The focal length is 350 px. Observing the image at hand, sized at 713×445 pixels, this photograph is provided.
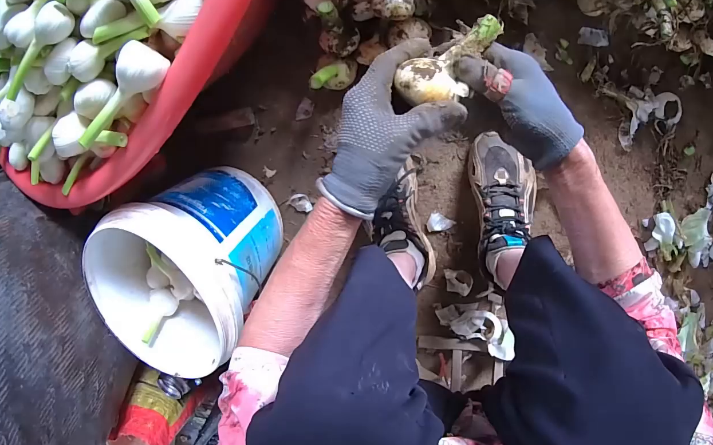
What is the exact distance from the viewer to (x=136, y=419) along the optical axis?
49.5cm

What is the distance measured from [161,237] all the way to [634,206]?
0.685m

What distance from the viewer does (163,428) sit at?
1.684ft

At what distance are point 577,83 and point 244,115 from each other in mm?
494

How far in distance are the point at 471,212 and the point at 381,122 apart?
0.311 metres

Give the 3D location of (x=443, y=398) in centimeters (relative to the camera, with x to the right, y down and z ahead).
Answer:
(12.1, 24.4, 43.9)

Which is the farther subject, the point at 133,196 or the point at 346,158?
the point at 133,196

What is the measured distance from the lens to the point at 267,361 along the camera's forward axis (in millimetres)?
305

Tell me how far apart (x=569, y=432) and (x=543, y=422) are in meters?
0.022

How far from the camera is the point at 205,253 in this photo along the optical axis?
1.262 ft

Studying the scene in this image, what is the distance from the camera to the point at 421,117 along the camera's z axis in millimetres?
257

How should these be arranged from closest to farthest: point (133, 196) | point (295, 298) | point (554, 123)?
point (554, 123) → point (295, 298) → point (133, 196)

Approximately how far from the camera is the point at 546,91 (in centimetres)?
24.3

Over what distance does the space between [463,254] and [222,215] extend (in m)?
0.375

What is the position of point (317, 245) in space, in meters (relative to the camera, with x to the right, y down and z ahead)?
(-0.033, 0.019, 0.299)

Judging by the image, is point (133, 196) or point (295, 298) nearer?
point (295, 298)

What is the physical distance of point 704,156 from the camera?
0.369m

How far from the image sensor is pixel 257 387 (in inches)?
10.03

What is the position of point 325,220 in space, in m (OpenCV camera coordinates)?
(-0.026, -0.002, 0.292)

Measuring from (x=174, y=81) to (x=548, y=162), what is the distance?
0.320 metres

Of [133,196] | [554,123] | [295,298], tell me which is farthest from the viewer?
[133,196]

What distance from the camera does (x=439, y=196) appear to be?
536mm
